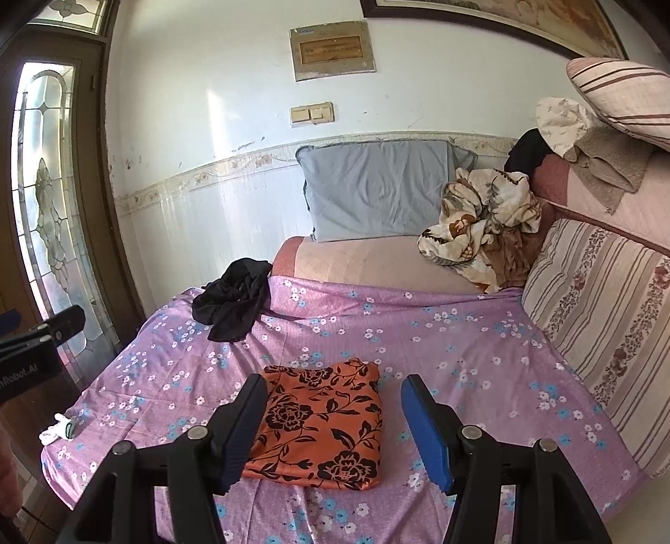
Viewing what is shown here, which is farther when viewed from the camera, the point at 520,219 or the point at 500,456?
the point at 520,219

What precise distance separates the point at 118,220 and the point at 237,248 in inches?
26.99

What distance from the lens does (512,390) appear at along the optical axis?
43.9cm

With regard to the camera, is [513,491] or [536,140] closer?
[513,491]

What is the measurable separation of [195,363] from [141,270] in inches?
35.64

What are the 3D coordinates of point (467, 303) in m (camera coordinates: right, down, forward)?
(0.410, 0.089, 0.783)

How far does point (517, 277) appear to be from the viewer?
0.767 metres

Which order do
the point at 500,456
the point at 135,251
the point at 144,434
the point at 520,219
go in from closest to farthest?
the point at 500,456, the point at 144,434, the point at 520,219, the point at 135,251

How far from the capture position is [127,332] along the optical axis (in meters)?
1.076

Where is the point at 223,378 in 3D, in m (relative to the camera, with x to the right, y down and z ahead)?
(-0.270, 0.250, 0.590)

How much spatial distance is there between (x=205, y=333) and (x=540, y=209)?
3.722 ft

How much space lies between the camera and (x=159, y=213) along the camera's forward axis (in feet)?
3.717

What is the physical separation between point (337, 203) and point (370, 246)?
0.194 metres

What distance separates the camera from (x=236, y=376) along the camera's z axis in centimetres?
59.6

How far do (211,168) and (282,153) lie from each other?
31.9 cm

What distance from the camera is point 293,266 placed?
0.907 meters

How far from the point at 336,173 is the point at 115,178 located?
1.118m

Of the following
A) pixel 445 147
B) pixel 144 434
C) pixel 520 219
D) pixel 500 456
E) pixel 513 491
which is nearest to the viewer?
pixel 500 456

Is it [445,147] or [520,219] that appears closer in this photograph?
[520,219]

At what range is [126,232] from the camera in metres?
1.119

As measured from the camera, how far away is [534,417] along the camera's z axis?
0.358m

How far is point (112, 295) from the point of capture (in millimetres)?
1009

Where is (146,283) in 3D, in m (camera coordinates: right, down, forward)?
(-1.016, 0.032, 1.245)
